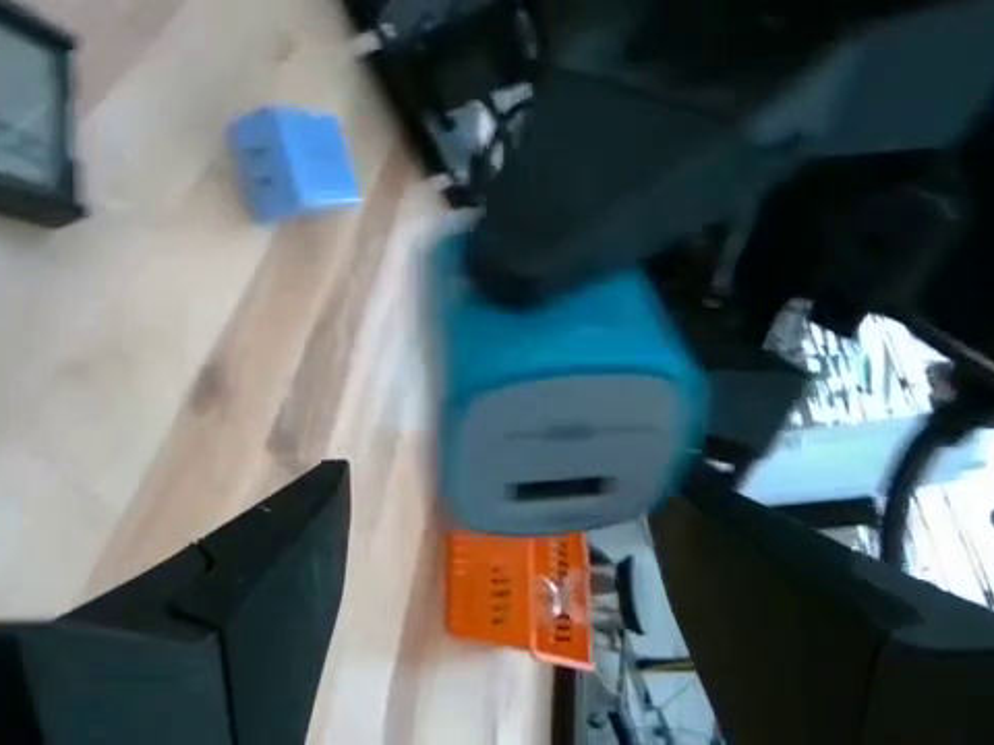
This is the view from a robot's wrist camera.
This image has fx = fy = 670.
How far am I from the black rectangle at (553, 489), measured at the fingertips (centimeters)? Reply in plain English. -> The black rectangle at (553, 489) is 3.0 centimetres away.
